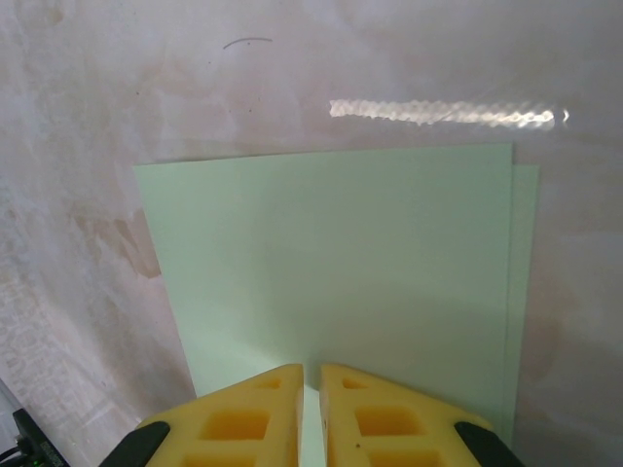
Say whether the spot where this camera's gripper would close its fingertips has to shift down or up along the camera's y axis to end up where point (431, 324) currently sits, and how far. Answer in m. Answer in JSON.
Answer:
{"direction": "up", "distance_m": 0.019}

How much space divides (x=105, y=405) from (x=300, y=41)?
0.230 m

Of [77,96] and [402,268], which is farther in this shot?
[77,96]

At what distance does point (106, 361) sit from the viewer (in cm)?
19.2

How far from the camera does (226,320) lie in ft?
0.370

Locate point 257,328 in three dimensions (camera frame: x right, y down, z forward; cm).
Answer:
(-1.5, 2.5, 10.5)

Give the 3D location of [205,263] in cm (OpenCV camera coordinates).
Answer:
(-3.0, 0.7, 10.9)

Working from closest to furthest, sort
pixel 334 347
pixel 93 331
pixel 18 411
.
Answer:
1. pixel 334 347
2. pixel 93 331
3. pixel 18 411

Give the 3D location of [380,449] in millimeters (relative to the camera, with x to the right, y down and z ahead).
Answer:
(10, 32, 57)

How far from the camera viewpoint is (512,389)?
0.065 metres

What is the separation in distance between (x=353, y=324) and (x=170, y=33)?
79 mm

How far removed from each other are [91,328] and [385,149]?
0.184 metres

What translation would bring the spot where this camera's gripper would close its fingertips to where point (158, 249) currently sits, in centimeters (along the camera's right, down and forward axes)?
(-5.0, -3.1, 3.0)

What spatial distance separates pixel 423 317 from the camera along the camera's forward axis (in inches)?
2.79

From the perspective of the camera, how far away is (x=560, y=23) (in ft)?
0.153

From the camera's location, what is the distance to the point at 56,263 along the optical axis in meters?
0.191

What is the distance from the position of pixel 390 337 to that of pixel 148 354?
117 millimetres

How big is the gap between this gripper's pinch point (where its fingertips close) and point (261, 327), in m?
0.021

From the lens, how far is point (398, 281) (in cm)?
7.2

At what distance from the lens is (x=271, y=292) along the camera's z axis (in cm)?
9.6

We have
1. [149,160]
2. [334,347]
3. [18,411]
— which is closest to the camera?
[334,347]

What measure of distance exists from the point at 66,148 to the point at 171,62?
0.078 meters

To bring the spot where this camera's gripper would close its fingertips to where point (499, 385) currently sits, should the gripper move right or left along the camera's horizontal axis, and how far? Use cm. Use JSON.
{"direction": "right", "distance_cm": 3.2}

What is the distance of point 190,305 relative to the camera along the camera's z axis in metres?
0.122

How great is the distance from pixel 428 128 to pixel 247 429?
0.204 feet

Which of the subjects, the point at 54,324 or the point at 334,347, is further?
the point at 54,324

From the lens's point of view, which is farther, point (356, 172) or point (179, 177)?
point (179, 177)
